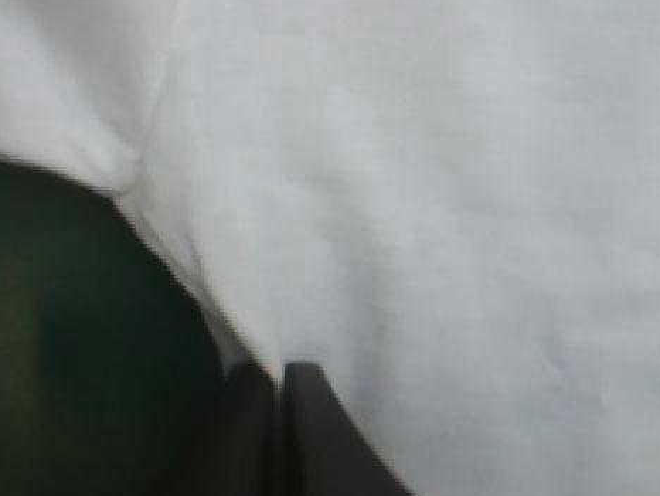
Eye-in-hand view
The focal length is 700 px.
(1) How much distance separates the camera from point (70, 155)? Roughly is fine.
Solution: Around 11cm.
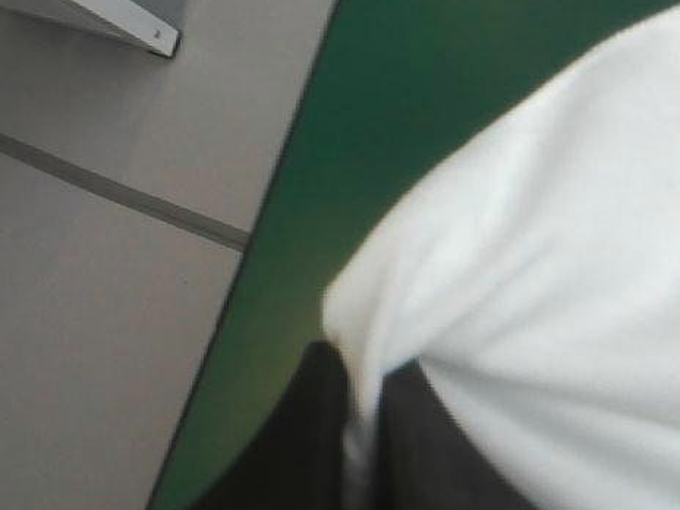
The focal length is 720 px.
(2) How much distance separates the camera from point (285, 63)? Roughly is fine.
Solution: Around 33cm.
